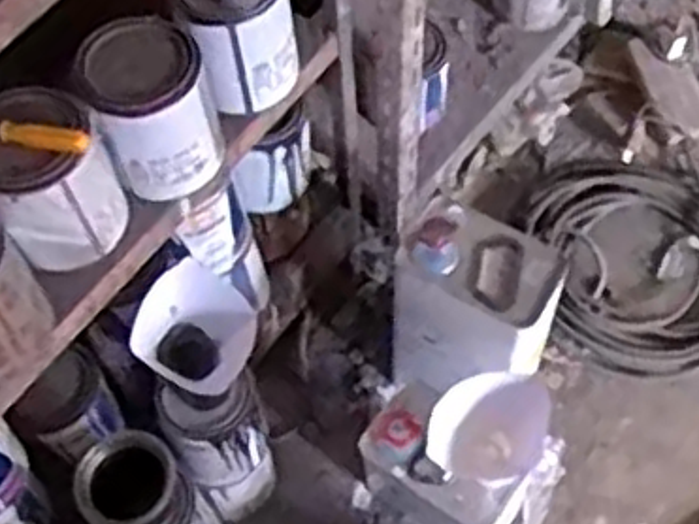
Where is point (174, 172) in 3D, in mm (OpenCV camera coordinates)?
(-162, -83, 1054)

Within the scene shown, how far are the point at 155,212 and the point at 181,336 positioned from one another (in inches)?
5.49

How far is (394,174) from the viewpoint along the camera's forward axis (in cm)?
141.7

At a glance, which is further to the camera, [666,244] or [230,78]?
[666,244]

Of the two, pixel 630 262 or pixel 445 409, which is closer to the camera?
pixel 445 409

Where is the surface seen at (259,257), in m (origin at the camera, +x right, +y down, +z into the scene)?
(-0.111, -0.006, 1.392)

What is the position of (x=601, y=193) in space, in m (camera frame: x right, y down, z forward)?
(0.369, -0.101, 1.624)

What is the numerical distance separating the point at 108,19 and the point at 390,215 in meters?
0.598

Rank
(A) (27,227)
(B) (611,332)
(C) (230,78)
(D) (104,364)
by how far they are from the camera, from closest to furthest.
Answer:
(A) (27,227), (C) (230,78), (D) (104,364), (B) (611,332)

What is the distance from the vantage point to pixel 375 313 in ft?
5.146

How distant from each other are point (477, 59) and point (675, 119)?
0.312m

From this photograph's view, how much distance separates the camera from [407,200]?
60.00 inches

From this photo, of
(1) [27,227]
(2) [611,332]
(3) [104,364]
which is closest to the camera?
(1) [27,227]

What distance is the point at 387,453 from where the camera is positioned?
4.141 ft

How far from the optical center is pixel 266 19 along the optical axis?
3.496 feet

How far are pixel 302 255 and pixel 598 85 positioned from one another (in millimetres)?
596

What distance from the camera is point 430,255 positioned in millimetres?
1239

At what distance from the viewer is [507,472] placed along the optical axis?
3.883 feet

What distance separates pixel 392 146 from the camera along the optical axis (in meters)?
1.363

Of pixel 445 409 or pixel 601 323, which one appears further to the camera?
pixel 601 323

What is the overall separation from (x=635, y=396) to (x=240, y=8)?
29.98 inches

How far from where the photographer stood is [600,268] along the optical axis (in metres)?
1.557

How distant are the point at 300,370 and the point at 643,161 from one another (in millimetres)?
608
